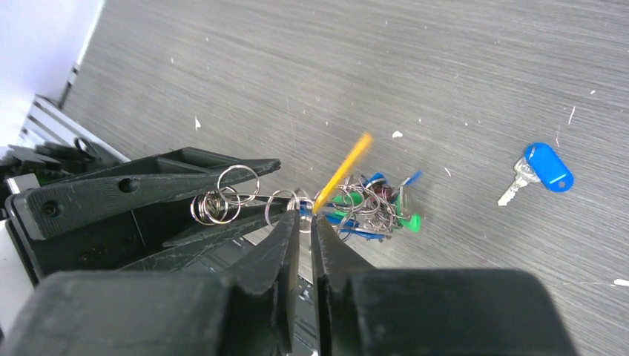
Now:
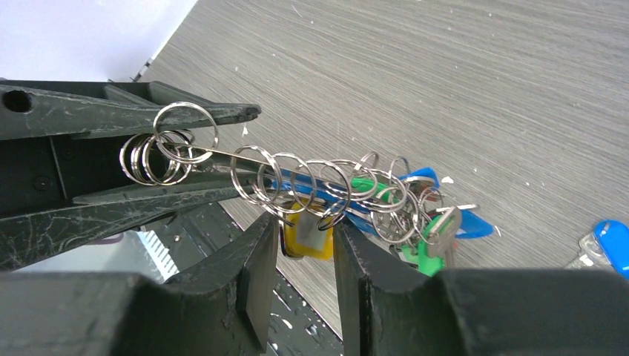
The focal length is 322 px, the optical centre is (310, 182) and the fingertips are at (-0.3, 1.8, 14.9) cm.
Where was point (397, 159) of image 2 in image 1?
[349, 124]
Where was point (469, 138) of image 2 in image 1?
[410, 91]
